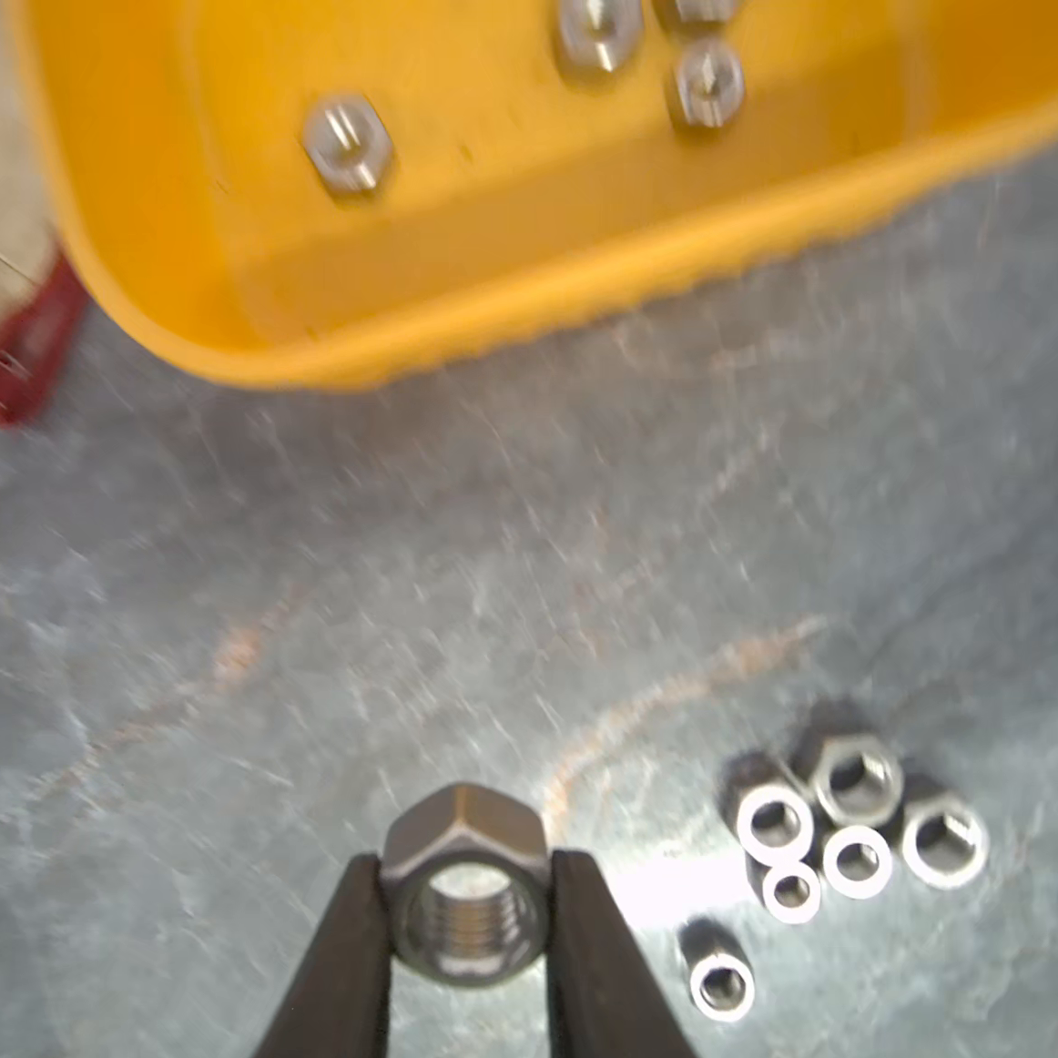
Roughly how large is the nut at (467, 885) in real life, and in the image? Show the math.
Actual span: about 2.3 cm
Edges: (382, 885), (549, 885)
Apparent span = 549 - 382 = 167 px
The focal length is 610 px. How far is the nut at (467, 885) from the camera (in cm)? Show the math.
Depth = focal length * actual span / apparent span = 610 * 2.3 / 167 = 8.4 cm
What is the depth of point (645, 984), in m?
0.068
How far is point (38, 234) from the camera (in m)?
0.199
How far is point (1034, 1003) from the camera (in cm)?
18.4
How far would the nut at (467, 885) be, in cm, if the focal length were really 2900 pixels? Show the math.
Depth = focal length * actual span / apparent span = 2900 * 2.3 / 167 = 39.9 cm
